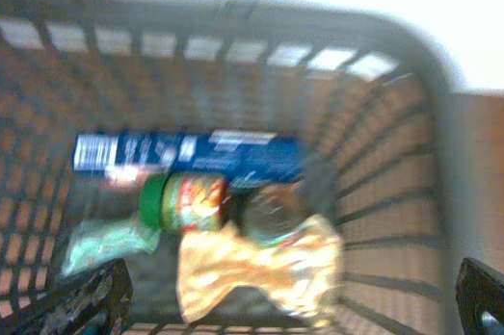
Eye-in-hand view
sideways offset of the green packet from fingertips: left: 9 inches
fingertips to the green-lidded jar near (181, 196) along approach axis: 9 inches
lateral correction for the green-lidded jar near (181, 196): left
